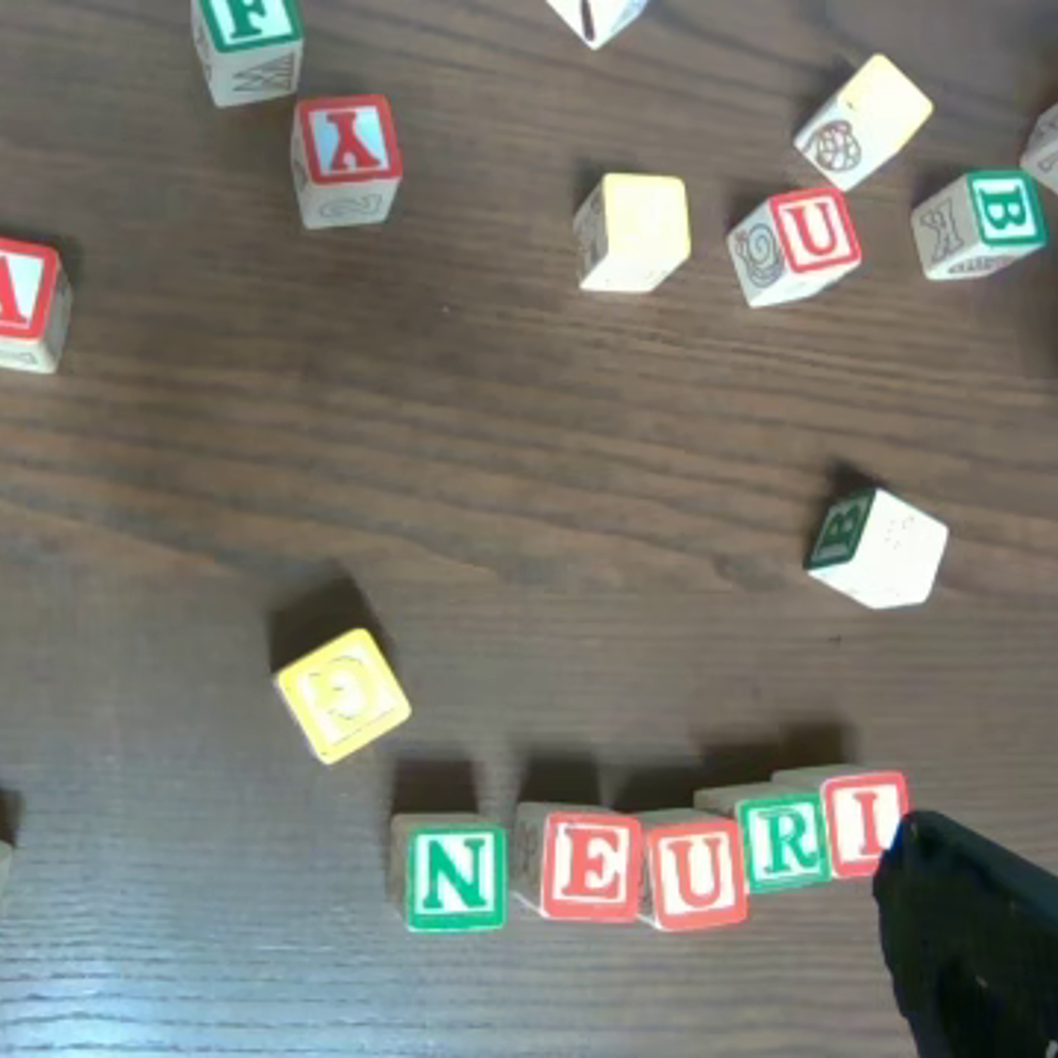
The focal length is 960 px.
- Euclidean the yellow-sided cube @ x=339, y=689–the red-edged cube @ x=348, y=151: 17 cm.
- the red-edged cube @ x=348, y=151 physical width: 3 cm.
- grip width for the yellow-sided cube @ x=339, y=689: 3 cm.
